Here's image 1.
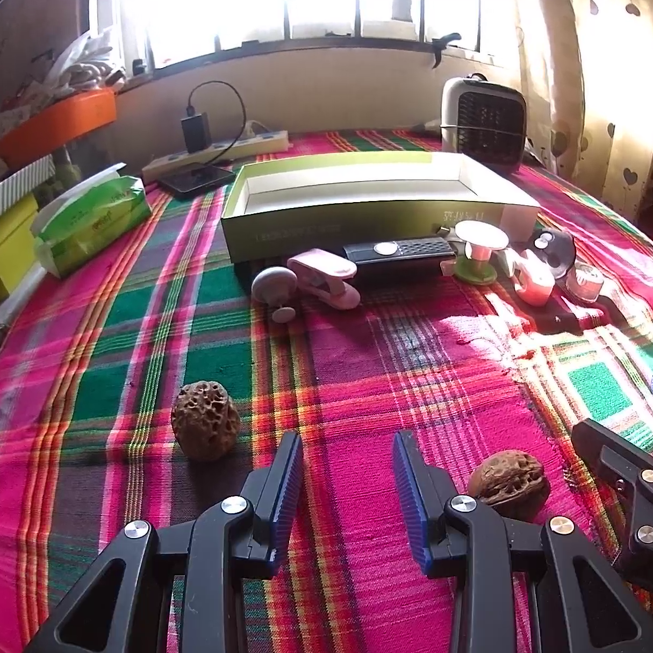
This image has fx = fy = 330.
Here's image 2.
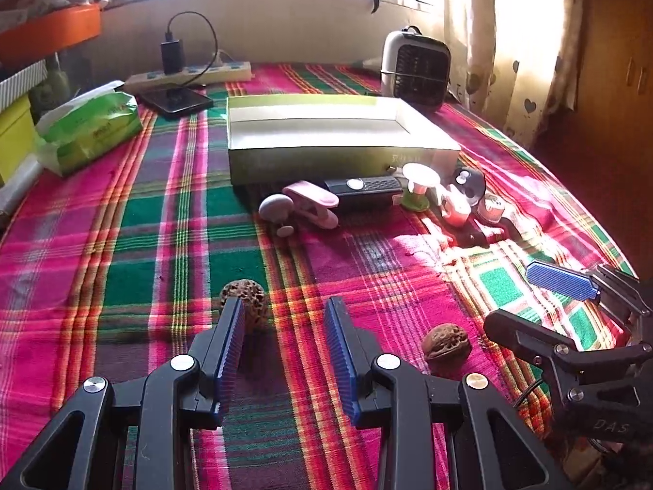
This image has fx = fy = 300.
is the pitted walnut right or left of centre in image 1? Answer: Left.
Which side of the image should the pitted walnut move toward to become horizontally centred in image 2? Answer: Left.
